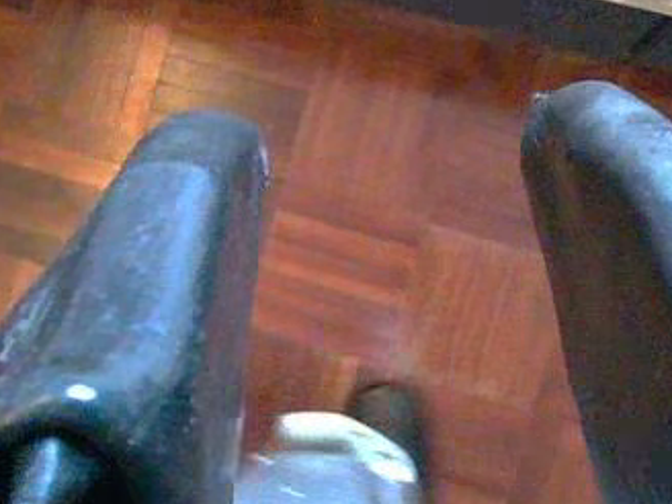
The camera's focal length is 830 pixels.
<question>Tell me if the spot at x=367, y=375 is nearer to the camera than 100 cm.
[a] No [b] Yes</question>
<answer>b</answer>
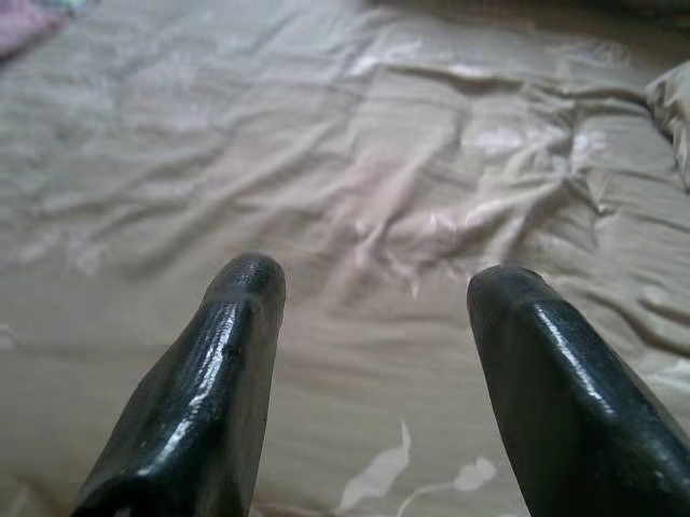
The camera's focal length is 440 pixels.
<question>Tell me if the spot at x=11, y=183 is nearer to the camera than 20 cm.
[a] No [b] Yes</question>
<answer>a</answer>
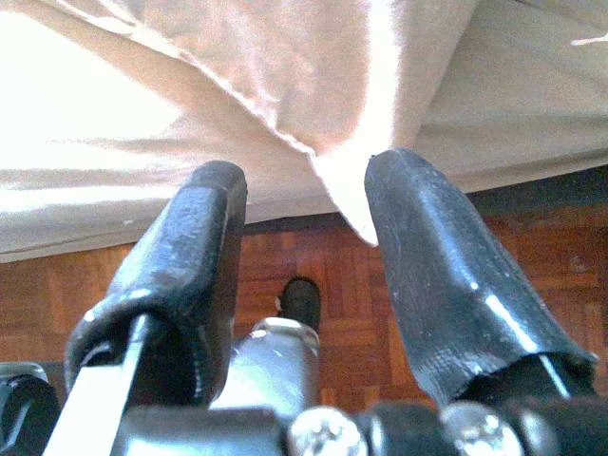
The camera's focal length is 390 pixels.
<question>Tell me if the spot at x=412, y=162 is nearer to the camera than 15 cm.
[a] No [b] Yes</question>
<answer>b</answer>
